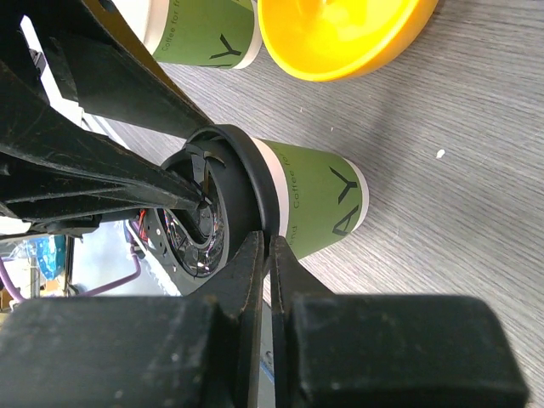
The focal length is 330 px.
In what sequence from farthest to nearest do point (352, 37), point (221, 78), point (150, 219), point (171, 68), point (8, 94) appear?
point (150, 219) > point (171, 68) > point (221, 78) > point (352, 37) > point (8, 94)

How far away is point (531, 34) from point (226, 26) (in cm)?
19.7

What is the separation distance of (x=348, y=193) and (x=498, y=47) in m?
0.106

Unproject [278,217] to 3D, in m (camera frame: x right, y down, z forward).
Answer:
(0.002, 0.006, 0.147)

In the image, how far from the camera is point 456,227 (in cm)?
19.1

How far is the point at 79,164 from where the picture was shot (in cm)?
10.9

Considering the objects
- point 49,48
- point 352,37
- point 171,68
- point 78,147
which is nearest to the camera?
point 78,147

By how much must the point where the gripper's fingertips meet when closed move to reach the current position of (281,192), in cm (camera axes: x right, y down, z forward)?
(0.7, -2.3, 0.0)

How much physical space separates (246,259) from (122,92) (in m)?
0.100

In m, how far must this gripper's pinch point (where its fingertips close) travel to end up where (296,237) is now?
0.020

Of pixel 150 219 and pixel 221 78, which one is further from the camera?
pixel 150 219

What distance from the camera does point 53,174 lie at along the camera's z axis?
13.1cm

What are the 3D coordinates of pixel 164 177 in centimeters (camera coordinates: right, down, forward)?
(-4.6, -1.1, 14.1)

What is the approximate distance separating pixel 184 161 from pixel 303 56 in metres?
0.101

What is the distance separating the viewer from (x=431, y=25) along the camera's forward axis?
0.190 meters

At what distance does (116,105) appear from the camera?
160 mm

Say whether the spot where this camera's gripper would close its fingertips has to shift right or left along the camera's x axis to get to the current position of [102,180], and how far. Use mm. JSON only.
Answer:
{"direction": "left", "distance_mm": 67}

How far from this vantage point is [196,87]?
1.195 ft

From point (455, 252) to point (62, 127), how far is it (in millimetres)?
202

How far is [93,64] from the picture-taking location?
0.136m

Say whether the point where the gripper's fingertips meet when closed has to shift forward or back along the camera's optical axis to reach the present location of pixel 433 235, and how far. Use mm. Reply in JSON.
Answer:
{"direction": "forward", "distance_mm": 52}

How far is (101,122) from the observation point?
0.584m

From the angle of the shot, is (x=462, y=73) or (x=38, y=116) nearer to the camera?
(x=38, y=116)

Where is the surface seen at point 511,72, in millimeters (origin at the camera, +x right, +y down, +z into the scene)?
(120, -66, 166)

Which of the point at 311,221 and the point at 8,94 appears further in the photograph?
the point at 311,221

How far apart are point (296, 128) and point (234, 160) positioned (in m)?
0.137

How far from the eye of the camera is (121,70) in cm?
13.8
